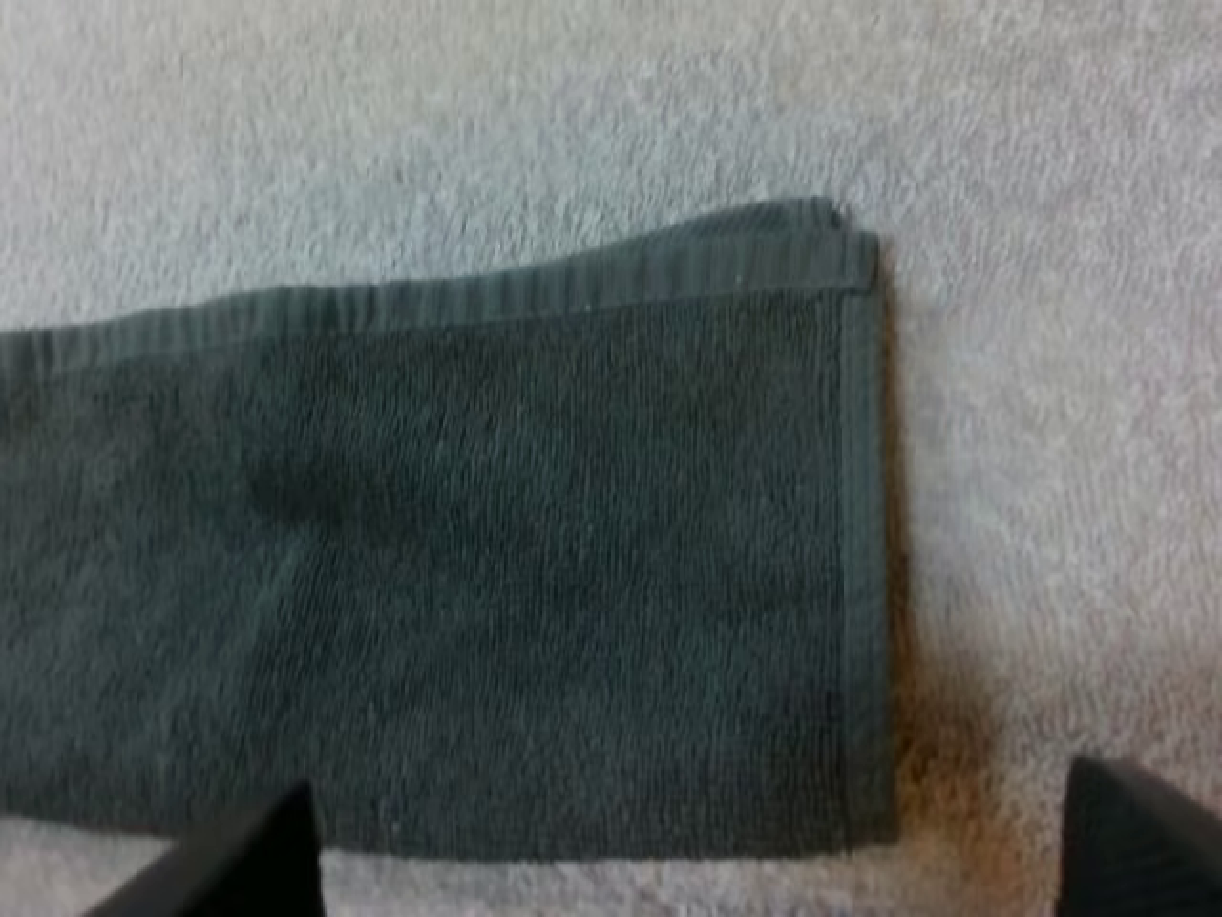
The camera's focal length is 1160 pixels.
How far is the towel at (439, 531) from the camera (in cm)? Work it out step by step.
Physical span ≈ 15.0 cm
Endpoints: (433, 281), (448, 856)
Apparent span = √((448 − 433)² + (856 − 281)²) = 575 px
Distance from the camera = focal length × physical span / apparent span = 1160 × 15.0 / 575 = 30.3 cm
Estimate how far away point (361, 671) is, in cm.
30.0
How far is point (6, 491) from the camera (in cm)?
37.2
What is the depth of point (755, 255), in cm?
28.2
